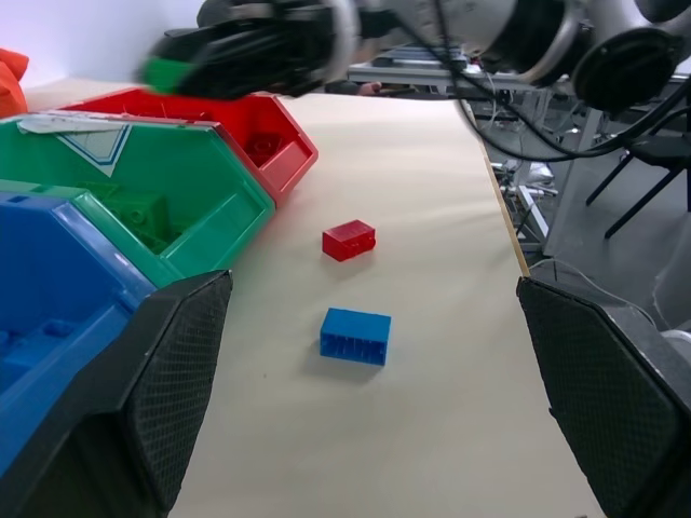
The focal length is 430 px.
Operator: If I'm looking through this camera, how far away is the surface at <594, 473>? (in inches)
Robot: 2.8 inches.
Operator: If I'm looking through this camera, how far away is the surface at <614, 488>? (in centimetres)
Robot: 6.5 centimetres.
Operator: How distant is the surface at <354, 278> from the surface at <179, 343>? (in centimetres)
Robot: 19.7 centimetres.
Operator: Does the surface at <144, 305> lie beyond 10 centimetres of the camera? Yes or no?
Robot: No.
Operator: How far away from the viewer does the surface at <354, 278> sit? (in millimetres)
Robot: 263 millimetres.
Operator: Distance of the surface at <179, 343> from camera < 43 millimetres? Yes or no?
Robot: No.
